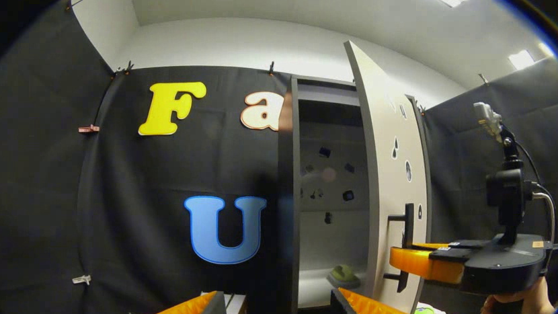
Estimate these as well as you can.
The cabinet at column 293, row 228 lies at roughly 412 mm from the camera.
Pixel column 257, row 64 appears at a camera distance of 1127 mm.
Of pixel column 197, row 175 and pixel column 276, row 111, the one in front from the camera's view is pixel column 197, row 175.
